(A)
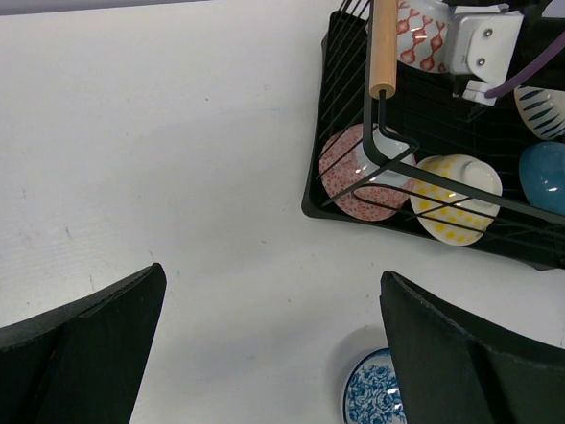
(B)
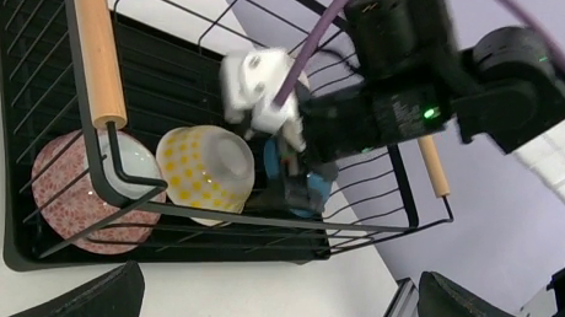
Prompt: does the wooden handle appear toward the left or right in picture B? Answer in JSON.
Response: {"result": "left"}

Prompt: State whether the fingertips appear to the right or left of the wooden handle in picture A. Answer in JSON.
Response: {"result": "left"}

